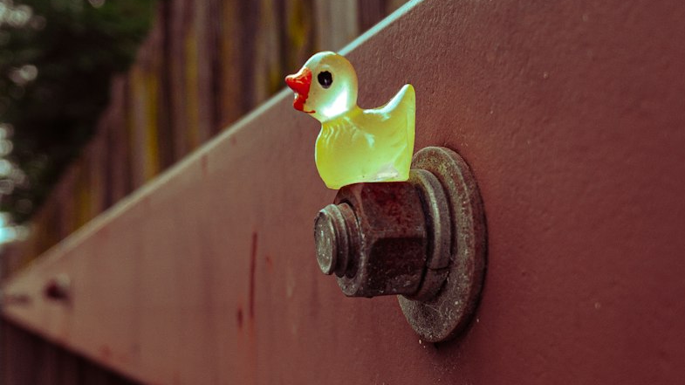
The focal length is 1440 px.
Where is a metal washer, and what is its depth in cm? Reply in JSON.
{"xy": [461, 250], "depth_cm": 24.1}
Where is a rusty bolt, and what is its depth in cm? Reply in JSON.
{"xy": [373, 239], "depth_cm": 23.7}
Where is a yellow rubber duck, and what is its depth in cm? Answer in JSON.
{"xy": [352, 124], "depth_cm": 25.8}
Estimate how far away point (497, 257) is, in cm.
23.4
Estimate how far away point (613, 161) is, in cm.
20.8
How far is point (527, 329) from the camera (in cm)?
22.7
